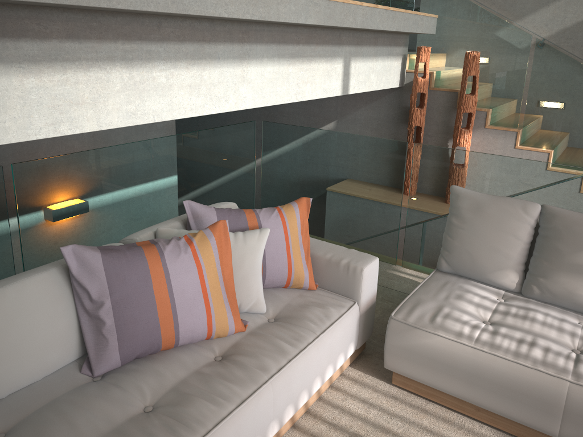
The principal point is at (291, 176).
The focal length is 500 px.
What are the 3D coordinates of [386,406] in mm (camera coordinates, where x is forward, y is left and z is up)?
(2396, -451, -1097)

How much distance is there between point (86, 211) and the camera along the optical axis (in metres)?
3.12

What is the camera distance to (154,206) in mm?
3572

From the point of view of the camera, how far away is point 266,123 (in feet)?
14.3

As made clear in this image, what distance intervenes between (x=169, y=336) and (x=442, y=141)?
4295 mm

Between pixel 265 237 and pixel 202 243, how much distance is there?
0.38m

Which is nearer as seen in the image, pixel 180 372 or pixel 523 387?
pixel 180 372

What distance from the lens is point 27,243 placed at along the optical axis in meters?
2.84

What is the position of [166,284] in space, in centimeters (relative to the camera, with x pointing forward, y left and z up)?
(202, 50, -43)

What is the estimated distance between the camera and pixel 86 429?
1.66 meters

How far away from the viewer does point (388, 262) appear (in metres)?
3.95

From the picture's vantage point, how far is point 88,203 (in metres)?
3.12

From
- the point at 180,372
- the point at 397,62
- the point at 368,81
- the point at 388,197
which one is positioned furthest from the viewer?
the point at 397,62

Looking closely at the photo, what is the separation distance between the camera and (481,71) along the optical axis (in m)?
5.29

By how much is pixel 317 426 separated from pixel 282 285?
0.68m

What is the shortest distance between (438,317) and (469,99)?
3.29 m

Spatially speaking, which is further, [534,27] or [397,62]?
[534,27]

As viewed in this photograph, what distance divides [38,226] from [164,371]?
1.41 metres

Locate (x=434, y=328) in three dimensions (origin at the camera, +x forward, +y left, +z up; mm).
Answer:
(2340, -666, -706)

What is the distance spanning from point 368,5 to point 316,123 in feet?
8.40

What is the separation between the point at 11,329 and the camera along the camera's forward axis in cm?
182

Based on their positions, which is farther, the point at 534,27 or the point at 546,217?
the point at 534,27

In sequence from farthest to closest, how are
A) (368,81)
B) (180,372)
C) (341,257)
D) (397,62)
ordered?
(397,62) → (368,81) → (341,257) → (180,372)
